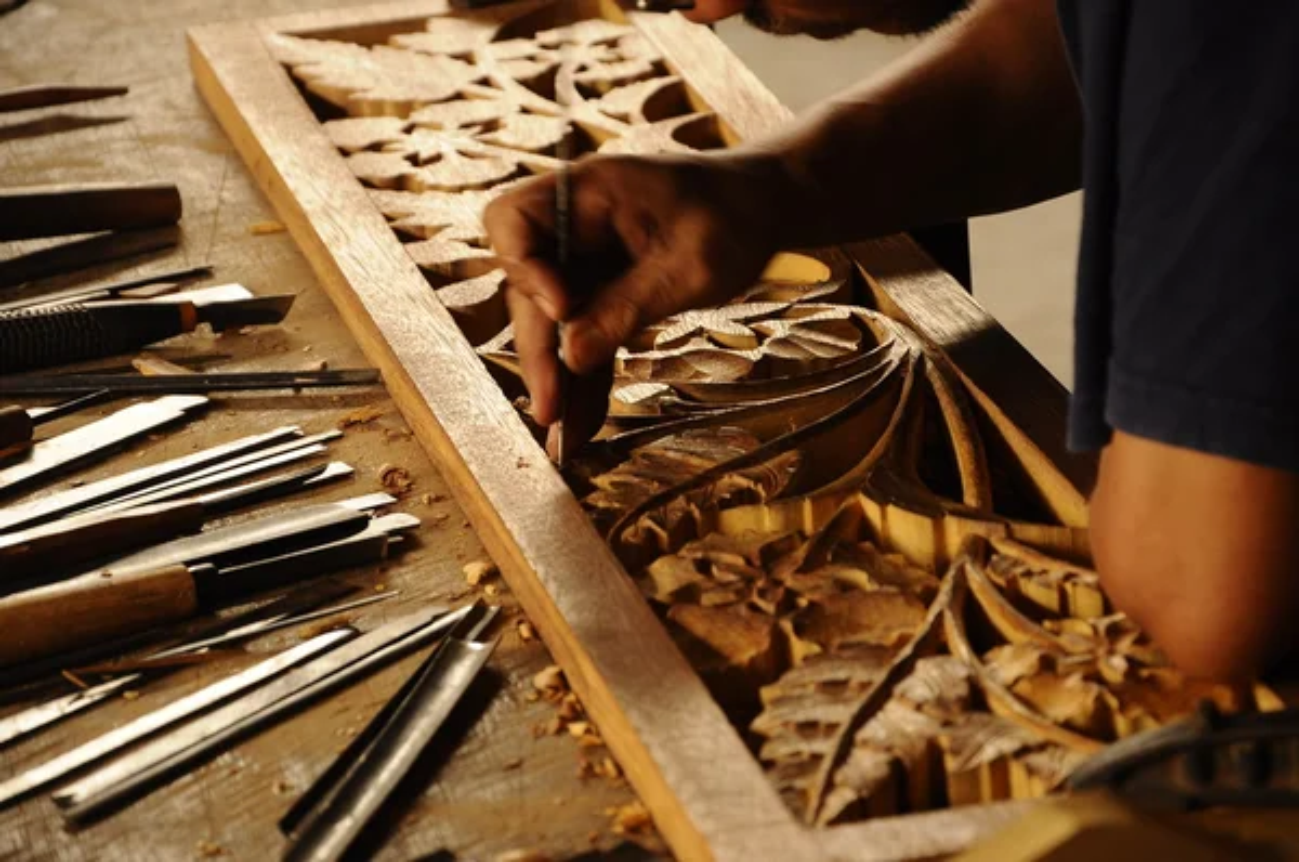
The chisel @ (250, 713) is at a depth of 116 cm.
